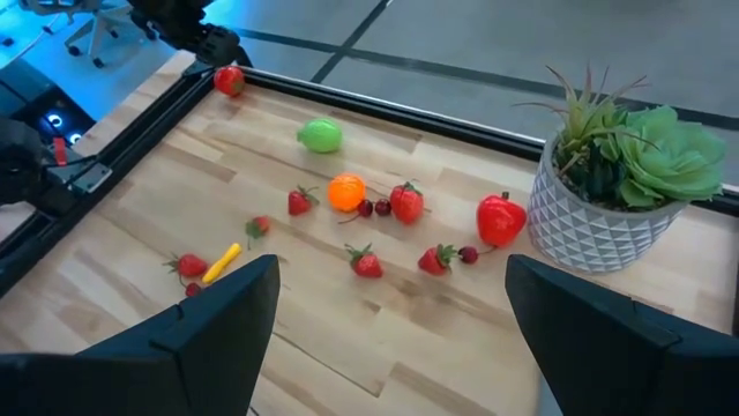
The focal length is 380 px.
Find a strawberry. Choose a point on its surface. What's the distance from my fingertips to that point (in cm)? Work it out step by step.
Where the fingertips would meet: pixel (404, 270), depth ~ 10.9 cm
Strawberry: pixel (407, 197), depth ~ 47.9 cm
Forward = object depth - fingertip depth = 47.9 - 10.9 = 37.0 cm
Right of the fingertips ~ 3.9 cm
Down from the fingertips ~ -3.0 cm
Total distance = sqrt(forward**2 + right**2 + down**2) = sqrt(37.0**2 + 3.9**2 + (-3.0)**2) = 37.3 cm
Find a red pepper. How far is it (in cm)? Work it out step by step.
Position in the image: (501, 215)
Opposite edges: (480, 201), (515, 237)
Size in the image = sqrt((515 - 480)**2 + (237 - 201)**2) = 50 px
Physical size ~ 5.7 cm
Distance from the camera = focal length * physical size / size in the image = 380 * 5.7 / 50 = 43.3 cm
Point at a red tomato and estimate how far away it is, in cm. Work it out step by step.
Position in the image: (229, 75)
Opposite edges: (214, 81), (244, 81)
Size in the image = 244 - 214 = 30 px
Physical size ~ 5.4 cm
Distance from the camera = focal length * physical size / size in the image = 380 * 5.4 / 30 = 68.4 cm
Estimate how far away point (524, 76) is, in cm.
192.5
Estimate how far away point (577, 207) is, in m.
0.34
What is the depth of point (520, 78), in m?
1.92
